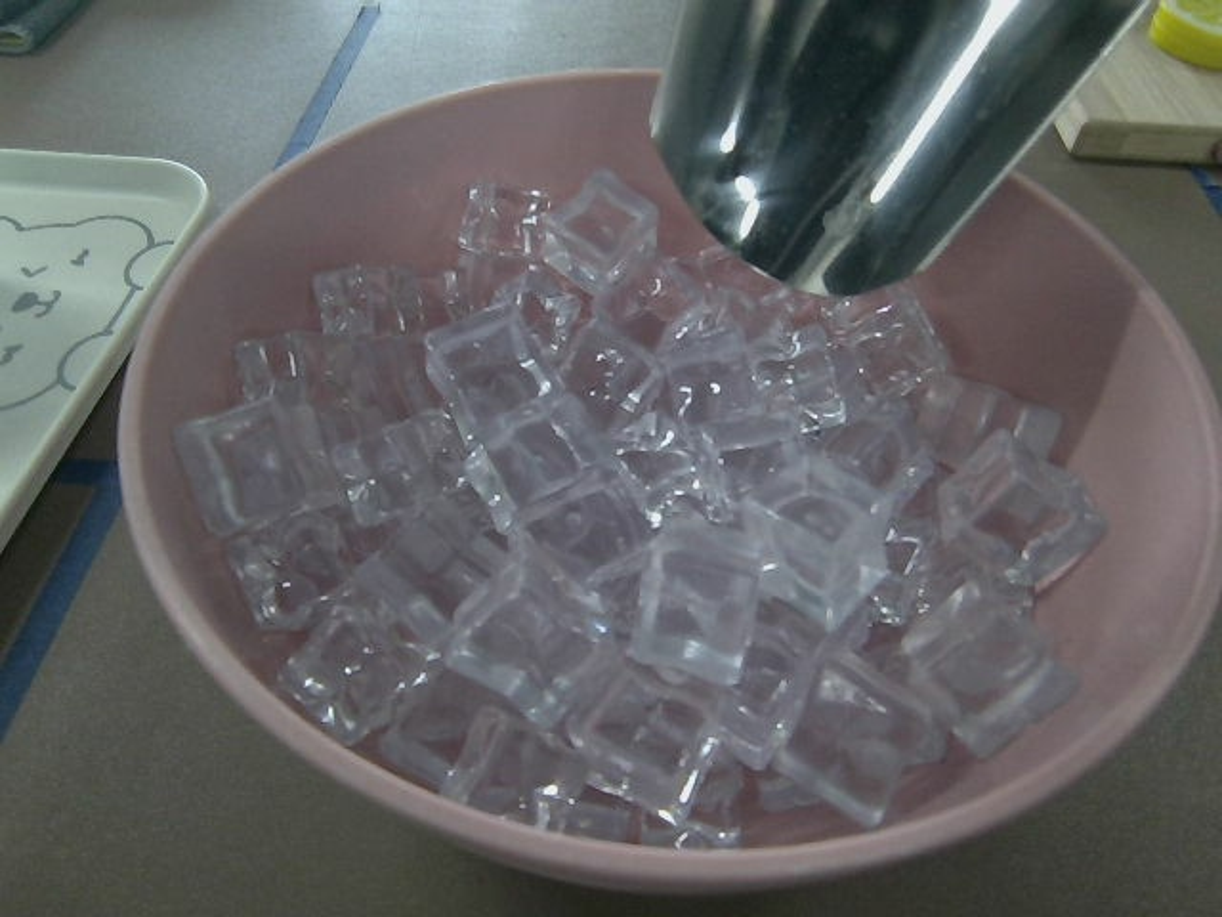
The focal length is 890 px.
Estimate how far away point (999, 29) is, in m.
0.125
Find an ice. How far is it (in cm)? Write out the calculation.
Location: (600, 237)
Edges: (556, 271), (642, 198)
Size in the image = √((642 - 556)² + (271 - 198)²) = 113 px
Actual size ≈ 3.1 cm
Distance from the camera = focal length × actual size / size in the image = 890 × 3.1 / 113 = 24.4 cm
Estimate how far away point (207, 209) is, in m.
0.338
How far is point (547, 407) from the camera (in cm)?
19.6
